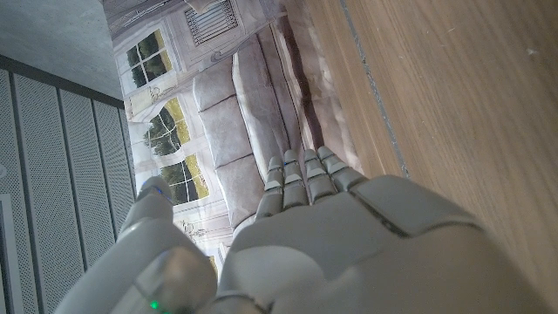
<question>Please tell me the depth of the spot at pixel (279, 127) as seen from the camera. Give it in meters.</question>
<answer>0.625 m.</answer>
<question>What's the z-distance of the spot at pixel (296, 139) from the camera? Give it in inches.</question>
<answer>25.0 in.</answer>
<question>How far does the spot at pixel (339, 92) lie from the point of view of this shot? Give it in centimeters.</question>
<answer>59.2 cm.</answer>
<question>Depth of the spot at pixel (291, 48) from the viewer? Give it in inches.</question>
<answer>25.5 in.</answer>
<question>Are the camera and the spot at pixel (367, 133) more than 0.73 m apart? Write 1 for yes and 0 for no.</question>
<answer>0</answer>
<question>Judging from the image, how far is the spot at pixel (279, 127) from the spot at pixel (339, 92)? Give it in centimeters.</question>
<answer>20.7 cm.</answer>
